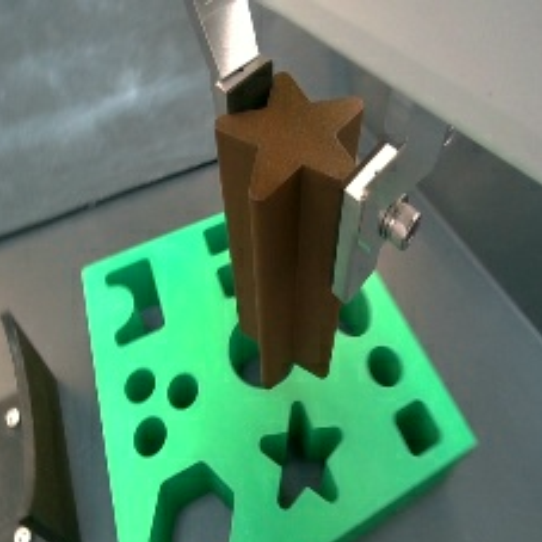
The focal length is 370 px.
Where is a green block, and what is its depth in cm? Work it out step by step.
Position in the image: (182, 426)
Edge pixels: (103, 429), (441, 381)
Size in pixels = sqrt((441 - 103)**2 + (429 - 381)**2) = 341 px
Physical size ~ 24.0 cm
Depth = focal length * physical size / size in pixels = 370 * 24.0 / 341 = 26.0 cm
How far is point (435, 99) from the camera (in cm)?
7.2
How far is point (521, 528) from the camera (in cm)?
27.2
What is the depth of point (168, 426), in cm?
25.3
